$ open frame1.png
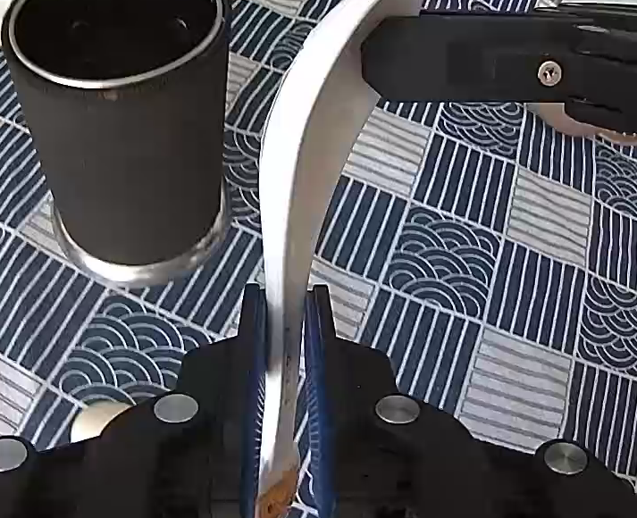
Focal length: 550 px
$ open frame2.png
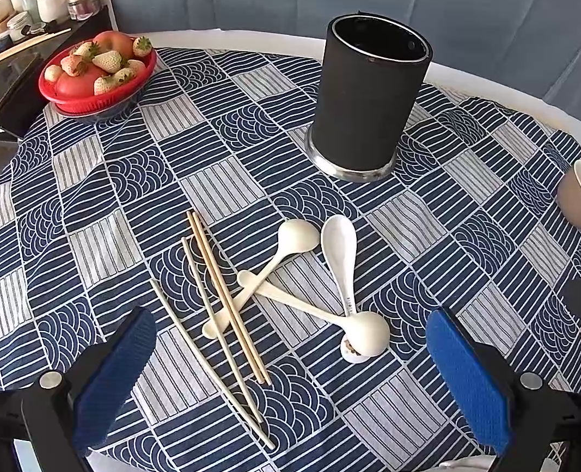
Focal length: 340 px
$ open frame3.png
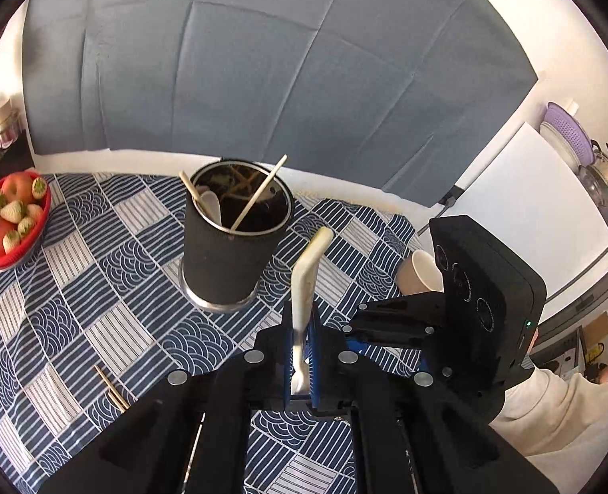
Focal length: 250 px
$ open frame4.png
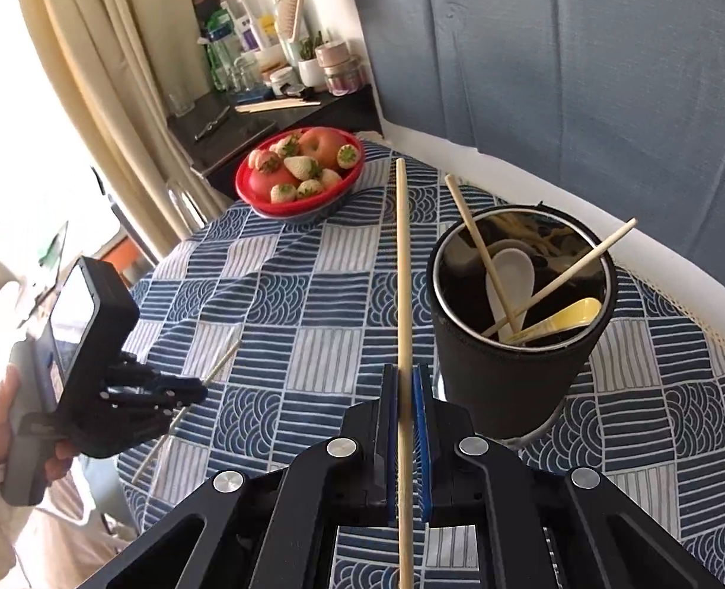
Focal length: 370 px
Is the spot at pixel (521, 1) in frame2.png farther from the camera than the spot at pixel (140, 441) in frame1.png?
yes

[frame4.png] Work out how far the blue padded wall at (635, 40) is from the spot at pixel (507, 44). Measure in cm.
~16.3 cm

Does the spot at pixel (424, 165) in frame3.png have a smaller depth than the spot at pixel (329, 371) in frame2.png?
no

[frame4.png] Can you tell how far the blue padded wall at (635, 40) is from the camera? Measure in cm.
~20.0 cm

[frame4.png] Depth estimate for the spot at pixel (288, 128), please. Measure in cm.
~58.3 cm

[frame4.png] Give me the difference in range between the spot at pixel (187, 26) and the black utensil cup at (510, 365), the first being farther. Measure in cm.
~62.9 cm

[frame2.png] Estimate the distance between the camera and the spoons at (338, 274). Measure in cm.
~31.9 cm

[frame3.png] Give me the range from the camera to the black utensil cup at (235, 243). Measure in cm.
~19.9 cm

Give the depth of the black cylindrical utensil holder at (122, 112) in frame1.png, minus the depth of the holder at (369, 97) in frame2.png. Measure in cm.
-8.6 cm

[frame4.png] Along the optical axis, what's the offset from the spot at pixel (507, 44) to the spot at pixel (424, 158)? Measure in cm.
~28.3 cm

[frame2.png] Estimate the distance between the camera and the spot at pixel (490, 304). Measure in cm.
~31.8 cm

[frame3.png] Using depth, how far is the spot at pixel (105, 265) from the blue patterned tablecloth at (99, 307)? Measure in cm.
~6.4 cm

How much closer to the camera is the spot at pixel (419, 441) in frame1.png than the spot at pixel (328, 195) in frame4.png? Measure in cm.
35.4 cm

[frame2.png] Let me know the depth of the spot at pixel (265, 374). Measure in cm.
~26.1 cm

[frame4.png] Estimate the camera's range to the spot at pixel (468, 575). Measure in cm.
~21.1 cm

